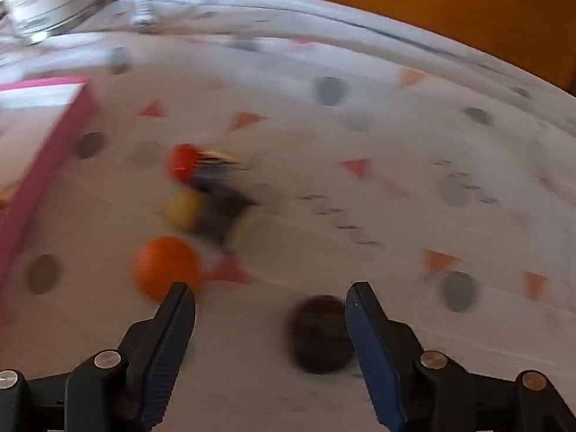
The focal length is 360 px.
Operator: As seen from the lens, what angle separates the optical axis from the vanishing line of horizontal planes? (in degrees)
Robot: 57
